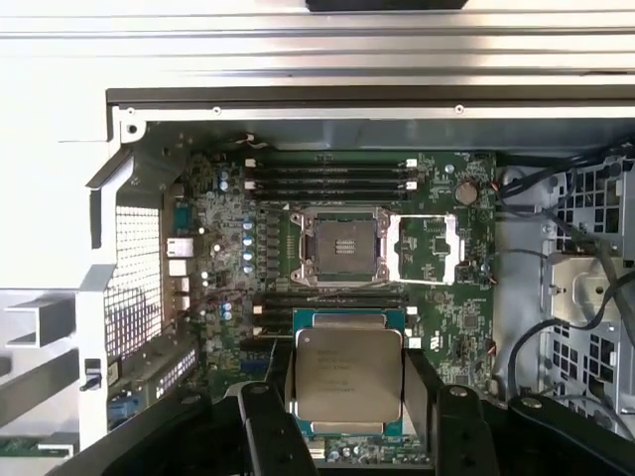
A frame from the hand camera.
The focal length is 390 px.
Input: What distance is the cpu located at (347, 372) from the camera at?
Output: The camera is 159 mm from the cpu located at (347, 372).
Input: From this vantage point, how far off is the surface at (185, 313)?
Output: It's 368 mm away.
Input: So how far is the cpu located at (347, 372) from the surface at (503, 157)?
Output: About 308 mm.
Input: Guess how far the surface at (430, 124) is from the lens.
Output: The depth is 281 mm.
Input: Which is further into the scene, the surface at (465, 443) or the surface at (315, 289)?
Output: My answer is the surface at (315, 289).
